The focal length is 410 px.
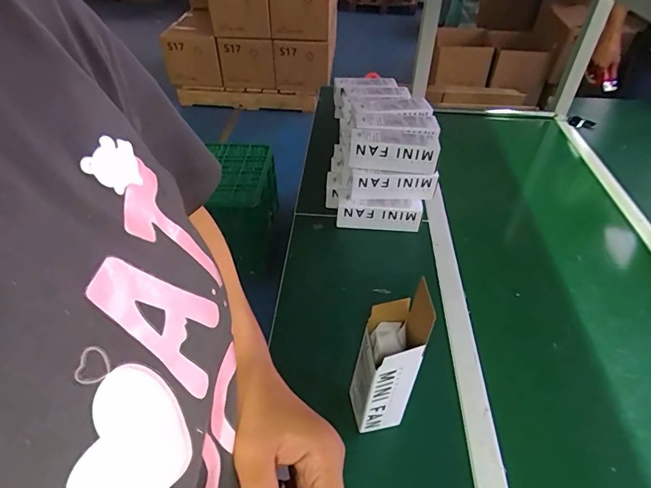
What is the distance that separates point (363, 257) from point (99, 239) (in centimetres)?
72.2

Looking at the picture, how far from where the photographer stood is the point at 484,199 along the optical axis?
1457mm

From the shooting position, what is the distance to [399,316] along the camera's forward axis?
1.652 feet

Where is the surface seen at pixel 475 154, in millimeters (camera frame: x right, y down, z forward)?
(508, -303, 1398)

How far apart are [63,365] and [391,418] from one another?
499 millimetres

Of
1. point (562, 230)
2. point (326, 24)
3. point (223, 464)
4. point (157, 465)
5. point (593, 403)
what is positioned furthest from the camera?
point (326, 24)

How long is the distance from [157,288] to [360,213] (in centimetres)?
70.3

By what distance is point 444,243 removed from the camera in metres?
0.845

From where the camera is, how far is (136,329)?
18.0cm

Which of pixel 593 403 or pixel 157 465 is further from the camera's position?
pixel 593 403

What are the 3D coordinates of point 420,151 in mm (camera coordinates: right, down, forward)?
(185, -181, 808)

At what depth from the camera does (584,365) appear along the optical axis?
655 millimetres

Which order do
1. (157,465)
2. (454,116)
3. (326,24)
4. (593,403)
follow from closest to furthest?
(157,465), (593,403), (454,116), (326,24)

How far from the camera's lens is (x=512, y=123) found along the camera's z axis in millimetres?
1336

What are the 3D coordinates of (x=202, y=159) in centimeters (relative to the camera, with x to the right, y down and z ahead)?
(-10.6, -7.3, 35.9)

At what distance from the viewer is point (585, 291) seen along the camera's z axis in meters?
0.815

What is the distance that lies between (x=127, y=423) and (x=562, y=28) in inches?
115.62

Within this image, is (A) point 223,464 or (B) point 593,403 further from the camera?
(B) point 593,403

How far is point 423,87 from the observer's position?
1.367 m

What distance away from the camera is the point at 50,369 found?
15.1 cm

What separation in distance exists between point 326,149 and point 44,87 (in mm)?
1269

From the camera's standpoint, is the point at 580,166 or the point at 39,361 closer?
the point at 39,361

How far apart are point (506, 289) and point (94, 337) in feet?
2.514
